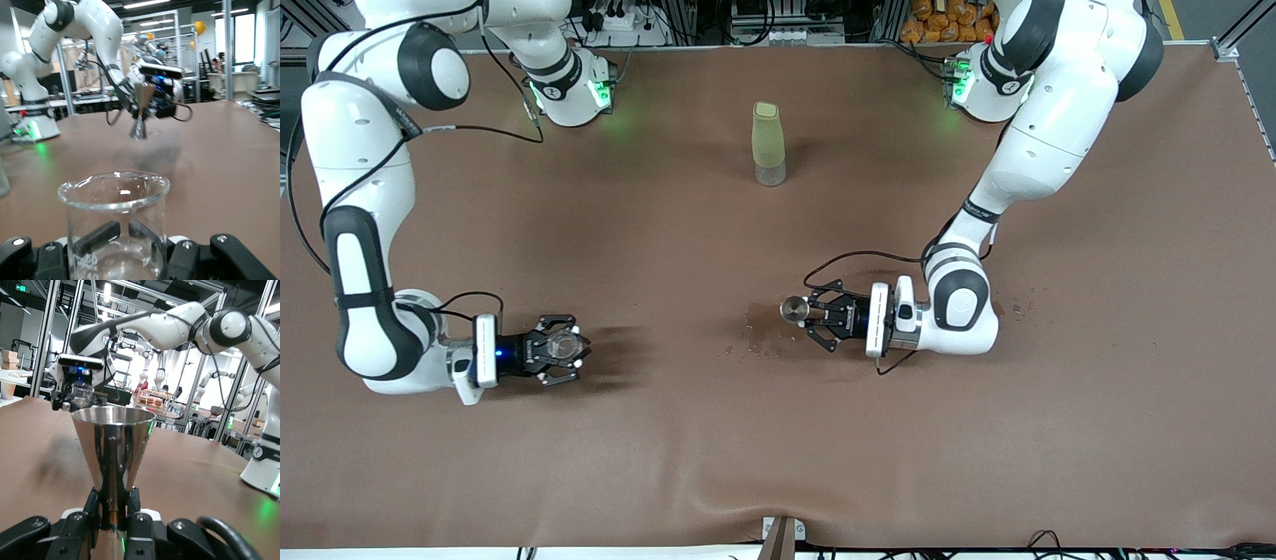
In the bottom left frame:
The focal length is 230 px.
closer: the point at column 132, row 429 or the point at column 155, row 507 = point at column 132, row 429
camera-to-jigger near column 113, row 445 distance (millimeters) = 109
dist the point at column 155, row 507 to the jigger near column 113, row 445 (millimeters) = 420
